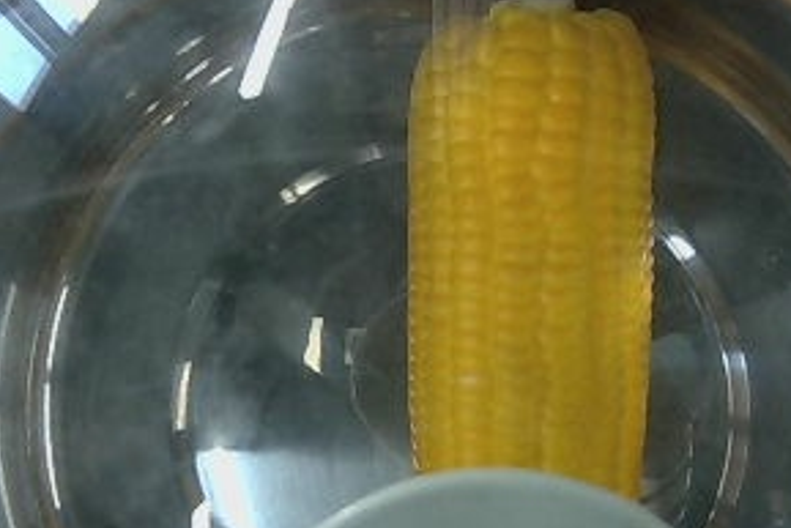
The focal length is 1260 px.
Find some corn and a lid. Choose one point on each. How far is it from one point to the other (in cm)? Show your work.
Corn: at (532, 124), depth ~ 23.4 cm
Lid: at (56, 357), depth ~ 26.3 cm
Offset across the image ~ 10.6 cm
Depth offset = 26.3 - 23.4 = 2.9 cm
Total distance = sqrt(offset across the image**2 + depth offset**2) = sqrt(10.6**2 + 2.9**2) = 11.0 cm
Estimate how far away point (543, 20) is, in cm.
23.5
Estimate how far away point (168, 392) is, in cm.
27.8
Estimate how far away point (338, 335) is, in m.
0.288
